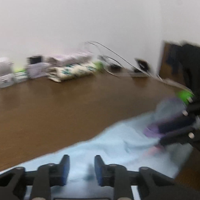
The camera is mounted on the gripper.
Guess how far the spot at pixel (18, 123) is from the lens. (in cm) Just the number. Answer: 28.9
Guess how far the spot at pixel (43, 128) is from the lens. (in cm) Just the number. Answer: 27.8
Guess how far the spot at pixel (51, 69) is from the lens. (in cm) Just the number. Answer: 54.9
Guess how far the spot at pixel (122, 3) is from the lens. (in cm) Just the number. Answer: 85.4
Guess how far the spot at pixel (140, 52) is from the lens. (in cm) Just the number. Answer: 112.1
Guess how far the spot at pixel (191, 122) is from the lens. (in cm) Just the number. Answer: 17.8
